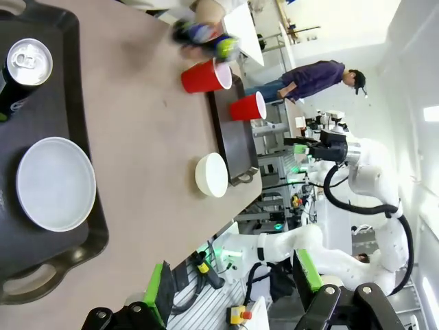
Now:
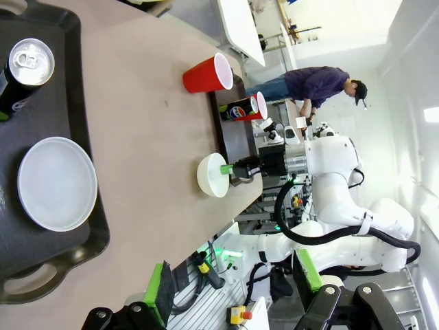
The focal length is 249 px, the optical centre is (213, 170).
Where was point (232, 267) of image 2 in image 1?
[232, 266]
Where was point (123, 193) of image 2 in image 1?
[122, 193]
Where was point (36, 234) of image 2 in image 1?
[35, 234]
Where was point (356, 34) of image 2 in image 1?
[355, 34]
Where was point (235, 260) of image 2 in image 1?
[235, 260]
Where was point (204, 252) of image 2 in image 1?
[204, 252]
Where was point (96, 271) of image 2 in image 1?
[95, 272]
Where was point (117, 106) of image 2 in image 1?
[116, 107]
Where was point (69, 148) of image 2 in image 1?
[68, 149]
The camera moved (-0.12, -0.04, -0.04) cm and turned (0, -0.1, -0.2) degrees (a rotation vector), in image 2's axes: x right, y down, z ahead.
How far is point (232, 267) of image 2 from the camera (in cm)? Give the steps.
Same point in image 1: (232, 266)
Lens distortion: too large to triangulate
Depth by eye ~ 94.8 cm
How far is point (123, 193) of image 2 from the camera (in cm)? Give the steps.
Same point in image 1: (122, 193)
Lens distortion: too large to triangulate
Depth by eye ~ 42.6 cm
